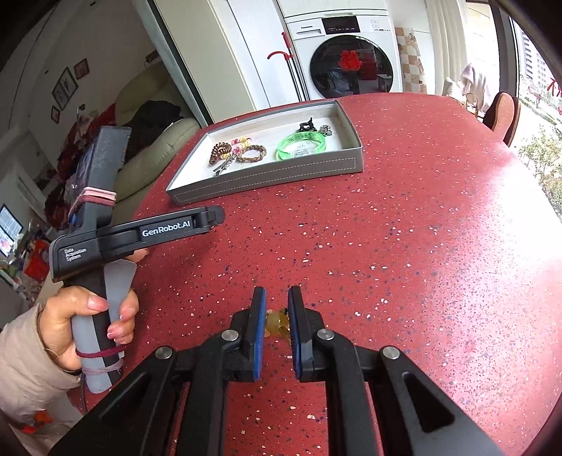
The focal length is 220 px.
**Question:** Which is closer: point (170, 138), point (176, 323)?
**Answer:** Point (176, 323)

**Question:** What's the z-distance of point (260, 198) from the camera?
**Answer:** 27.3 cm

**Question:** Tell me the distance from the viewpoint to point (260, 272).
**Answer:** 20.4 cm

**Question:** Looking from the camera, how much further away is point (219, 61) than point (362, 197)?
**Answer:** 52.5 cm

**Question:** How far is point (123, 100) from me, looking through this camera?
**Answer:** 115.5 cm

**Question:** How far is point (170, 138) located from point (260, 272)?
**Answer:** 101.5 cm

